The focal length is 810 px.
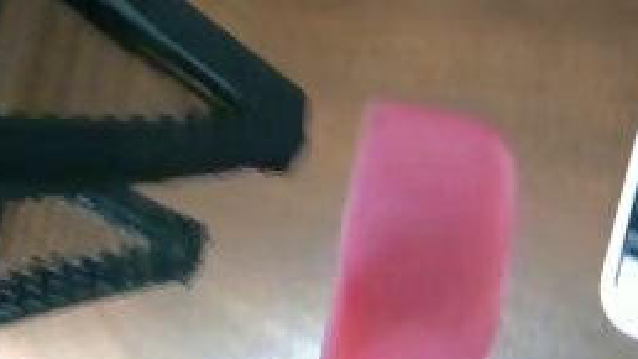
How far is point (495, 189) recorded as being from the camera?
0.114m

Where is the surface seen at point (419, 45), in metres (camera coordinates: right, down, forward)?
(0.044, -0.059, 0.355)

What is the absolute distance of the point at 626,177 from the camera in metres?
0.265

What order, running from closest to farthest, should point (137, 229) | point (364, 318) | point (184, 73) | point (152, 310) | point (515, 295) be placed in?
point (364, 318)
point (184, 73)
point (137, 229)
point (515, 295)
point (152, 310)

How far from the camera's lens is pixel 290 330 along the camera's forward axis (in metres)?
0.402

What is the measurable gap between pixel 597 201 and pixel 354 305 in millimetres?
187

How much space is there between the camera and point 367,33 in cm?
38.5

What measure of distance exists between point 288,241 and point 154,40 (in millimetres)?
276

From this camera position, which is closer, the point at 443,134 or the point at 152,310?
the point at 443,134

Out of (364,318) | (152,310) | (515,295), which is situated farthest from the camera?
(152,310)

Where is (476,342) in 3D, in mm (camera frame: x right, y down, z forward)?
(22, 23, 111)

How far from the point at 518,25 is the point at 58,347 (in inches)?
18.97

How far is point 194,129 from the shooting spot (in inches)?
5.59

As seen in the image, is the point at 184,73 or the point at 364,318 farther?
the point at 184,73

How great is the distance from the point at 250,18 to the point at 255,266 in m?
0.148

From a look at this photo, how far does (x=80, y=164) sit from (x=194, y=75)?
1.21 inches

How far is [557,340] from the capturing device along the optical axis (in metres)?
0.278

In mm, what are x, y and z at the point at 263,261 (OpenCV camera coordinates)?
(-29, 43, 429)

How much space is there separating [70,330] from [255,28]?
12.06 inches

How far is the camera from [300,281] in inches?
15.76

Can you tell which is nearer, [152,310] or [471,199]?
[471,199]

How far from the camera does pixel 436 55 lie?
0.345m

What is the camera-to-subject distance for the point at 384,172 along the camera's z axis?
0.112 meters
